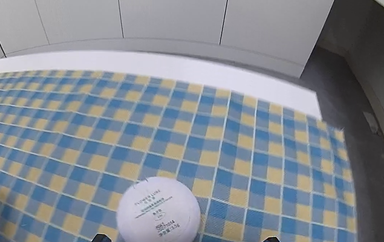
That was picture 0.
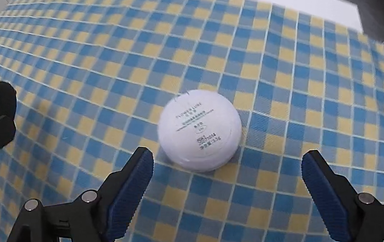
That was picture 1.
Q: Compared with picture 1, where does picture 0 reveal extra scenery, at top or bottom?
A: top
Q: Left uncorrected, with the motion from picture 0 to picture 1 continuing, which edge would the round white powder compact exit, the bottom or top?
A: top
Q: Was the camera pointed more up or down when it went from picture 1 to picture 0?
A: up
